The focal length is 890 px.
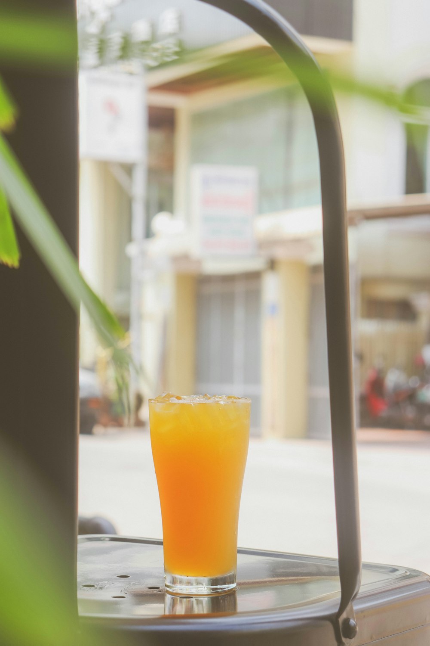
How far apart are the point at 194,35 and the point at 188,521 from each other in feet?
1.93

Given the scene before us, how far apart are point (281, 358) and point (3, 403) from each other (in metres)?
11.8

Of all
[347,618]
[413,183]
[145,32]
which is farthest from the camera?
[413,183]

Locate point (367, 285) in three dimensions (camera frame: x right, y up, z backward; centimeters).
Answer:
(244, 60, -1419)

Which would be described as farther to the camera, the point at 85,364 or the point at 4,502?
the point at 85,364

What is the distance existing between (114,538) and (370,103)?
3.03 feet

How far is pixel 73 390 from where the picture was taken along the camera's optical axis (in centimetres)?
49

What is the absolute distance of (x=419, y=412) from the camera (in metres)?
13.2

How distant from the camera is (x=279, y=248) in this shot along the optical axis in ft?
39.5

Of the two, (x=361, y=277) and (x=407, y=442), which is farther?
(x=361, y=277)

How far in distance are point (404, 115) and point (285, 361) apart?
39.5 ft

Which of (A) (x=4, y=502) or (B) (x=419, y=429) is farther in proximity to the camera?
(B) (x=419, y=429)

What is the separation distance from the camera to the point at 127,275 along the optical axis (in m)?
17.7

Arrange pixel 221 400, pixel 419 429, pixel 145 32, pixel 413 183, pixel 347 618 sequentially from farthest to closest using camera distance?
1. pixel 419 429
2. pixel 413 183
3. pixel 221 400
4. pixel 347 618
5. pixel 145 32

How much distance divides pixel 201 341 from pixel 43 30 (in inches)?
560

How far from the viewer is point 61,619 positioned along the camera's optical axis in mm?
265

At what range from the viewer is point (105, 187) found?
17250 mm

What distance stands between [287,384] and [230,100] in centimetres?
452

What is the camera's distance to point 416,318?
49.9 ft

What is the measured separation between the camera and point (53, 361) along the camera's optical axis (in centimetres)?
47

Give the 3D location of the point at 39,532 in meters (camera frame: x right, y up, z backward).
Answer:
(-0.09, -0.10, -0.43)

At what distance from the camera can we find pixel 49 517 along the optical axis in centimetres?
45

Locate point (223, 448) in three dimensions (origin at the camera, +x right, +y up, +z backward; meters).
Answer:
(0.01, -0.11, -0.79)
